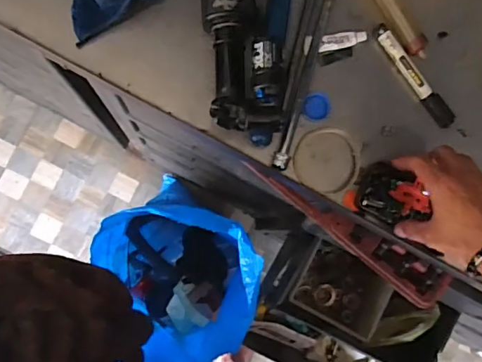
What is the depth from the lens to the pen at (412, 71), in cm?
56.5
